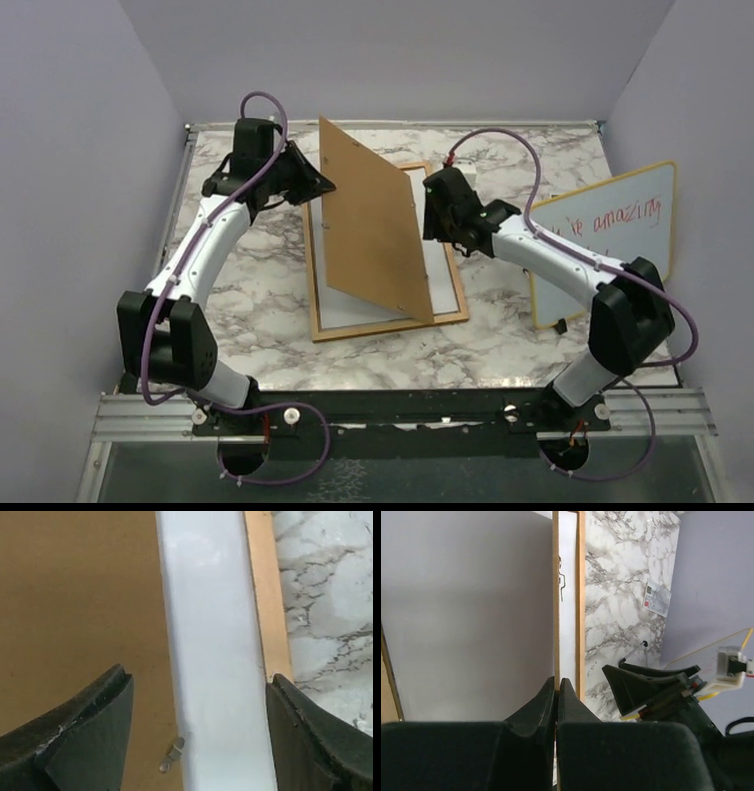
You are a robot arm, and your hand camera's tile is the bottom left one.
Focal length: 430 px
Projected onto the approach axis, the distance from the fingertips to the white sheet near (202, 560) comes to 11.5 cm.
